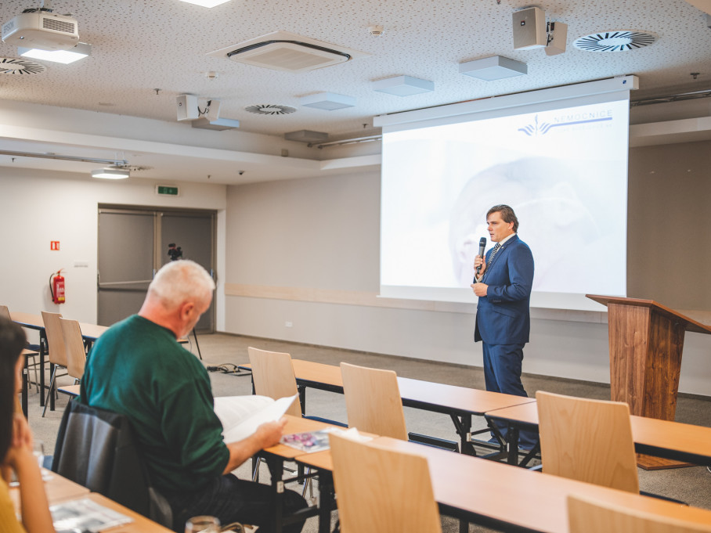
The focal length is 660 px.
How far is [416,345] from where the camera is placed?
359 inches

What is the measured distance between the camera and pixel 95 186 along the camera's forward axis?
10.7 m

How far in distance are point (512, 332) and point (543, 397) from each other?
2079 millimetres

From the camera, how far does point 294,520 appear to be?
2575 mm

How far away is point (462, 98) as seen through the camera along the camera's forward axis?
7.26 meters

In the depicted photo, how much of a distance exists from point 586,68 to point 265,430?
490cm

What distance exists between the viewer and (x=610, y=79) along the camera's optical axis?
20.4 ft

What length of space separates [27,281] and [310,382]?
771 cm

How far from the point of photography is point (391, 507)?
1.92m

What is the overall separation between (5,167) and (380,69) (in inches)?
257

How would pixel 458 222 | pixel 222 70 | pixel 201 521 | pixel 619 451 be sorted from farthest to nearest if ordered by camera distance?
pixel 458 222 > pixel 222 70 > pixel 619 451 > pixel 201 521

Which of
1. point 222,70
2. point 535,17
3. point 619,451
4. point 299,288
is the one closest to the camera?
point 619,451

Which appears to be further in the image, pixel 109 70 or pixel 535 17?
pixel 109 70

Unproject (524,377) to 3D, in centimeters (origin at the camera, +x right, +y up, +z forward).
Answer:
(201, -133, 779)

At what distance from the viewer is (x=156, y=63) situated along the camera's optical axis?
19.5 feet

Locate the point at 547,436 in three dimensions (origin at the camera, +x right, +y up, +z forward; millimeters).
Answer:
(834, -737, 2832)

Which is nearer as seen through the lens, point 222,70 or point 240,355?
point 222,70

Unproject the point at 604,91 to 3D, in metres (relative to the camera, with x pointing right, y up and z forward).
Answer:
(2.37, 1.66, 6.20)

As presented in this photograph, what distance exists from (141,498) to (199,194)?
10.2 m

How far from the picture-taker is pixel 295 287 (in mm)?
10856

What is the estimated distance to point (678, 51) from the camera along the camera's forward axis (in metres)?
5.37

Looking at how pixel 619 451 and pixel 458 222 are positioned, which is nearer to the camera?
pixel 619 451

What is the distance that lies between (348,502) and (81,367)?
4.23m
